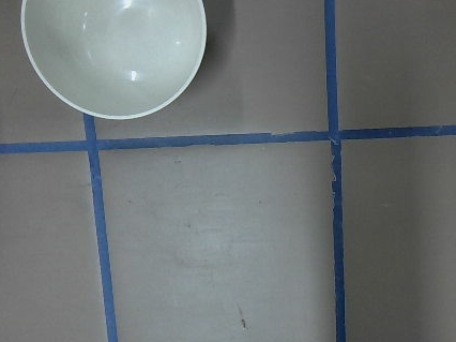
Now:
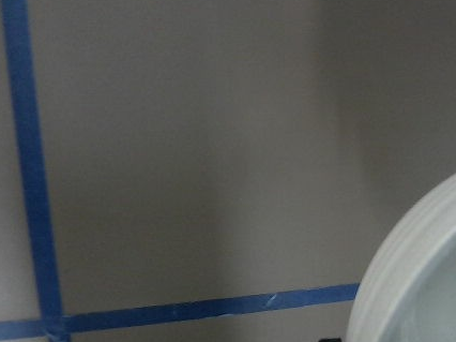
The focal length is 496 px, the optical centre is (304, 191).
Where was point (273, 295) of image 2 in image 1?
[440, 126]
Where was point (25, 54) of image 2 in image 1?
[334, 2]
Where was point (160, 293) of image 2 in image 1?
[383, 121]
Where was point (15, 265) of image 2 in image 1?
[320, 102]
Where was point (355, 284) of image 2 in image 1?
out of view
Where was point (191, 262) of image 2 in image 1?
[399, 105]
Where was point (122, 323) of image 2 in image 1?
[365, 136]
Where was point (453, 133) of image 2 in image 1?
out of view
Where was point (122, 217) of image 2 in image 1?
[369, 80]
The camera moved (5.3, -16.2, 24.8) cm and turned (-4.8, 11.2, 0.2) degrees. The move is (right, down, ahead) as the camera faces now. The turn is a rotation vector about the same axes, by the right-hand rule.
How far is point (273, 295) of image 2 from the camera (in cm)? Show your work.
In image 1: (440, 126)
Lens distortion: small
Corrected for the turn = (440, 126) rotated by (4.8, -11.2, -0.2) degrees = (341, 86)
Disparity in y = 86 - 295 = -209 px
Pixels from centre = 86 - 191 = -105 px
Depth = (focal length × move down - pixels from centre × move ahead) / disparity = (496 × (-16.2) - (-105) × 24.8) / (-209) = (-8035.2 - (-2604)) / (-209) = -5431.2 / (-209) = 26.0 cm
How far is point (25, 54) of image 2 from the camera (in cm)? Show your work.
In image 1: (334, 2)
Lens distortion: small
Corrected for the turn = (334, 2) rotated by (4.8, -11.2, -0.2) degrees = (235, -49)
Disparity in x = 235 - 25 = 210 px
Pixels from centre = 235 - 304 = -69 px
Depth = (focal length × move right - pixels from centre × move ahead) / disparity = (496 × 5.3 - (-69) × 24.8) / 210 = (2628.8 - (-1711.2)) / 210 = 4340 / 210 = 20.7 cm
